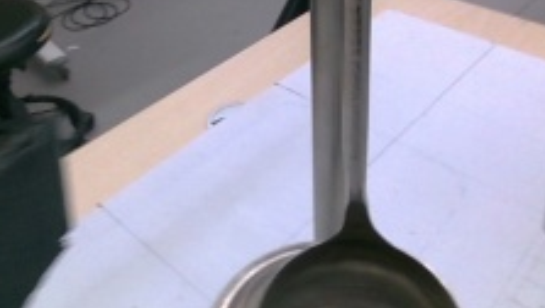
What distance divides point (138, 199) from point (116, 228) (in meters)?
0.030

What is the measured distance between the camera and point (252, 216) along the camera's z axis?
0.389 metres

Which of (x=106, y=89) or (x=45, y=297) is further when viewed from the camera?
(x=106, y=89)

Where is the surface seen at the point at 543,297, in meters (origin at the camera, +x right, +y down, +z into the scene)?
(0.164, 0.086, 0.333)

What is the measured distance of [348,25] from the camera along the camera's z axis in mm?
185

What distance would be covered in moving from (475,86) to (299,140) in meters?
0.178

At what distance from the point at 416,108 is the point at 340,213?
0.263 metres

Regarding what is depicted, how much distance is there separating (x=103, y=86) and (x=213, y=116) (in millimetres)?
1249

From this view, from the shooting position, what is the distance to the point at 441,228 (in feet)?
1.228

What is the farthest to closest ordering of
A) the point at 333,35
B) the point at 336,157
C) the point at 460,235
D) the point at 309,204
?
the point at 309,204, the point at 460,235, the point at 336,157, the point at 333,35

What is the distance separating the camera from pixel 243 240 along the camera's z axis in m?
0.373

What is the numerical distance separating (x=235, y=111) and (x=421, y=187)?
0.626 ft

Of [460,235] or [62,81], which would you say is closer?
[460,235]

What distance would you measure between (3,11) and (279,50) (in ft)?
2.646

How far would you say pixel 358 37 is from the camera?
0.620 ft

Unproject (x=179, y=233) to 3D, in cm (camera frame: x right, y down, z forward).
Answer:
(-6.6, 5.6, 38.0)

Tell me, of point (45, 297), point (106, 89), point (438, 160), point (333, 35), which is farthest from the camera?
point (106, 89)

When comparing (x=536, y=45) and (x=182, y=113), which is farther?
(x=536, y=45)

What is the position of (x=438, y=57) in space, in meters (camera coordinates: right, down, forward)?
(0.167, -0.098, 0.532)

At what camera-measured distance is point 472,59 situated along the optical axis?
1.718 feet

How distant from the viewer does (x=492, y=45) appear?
542 millimetres

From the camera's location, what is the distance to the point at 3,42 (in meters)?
1.010

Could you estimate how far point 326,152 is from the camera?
0.711 ft
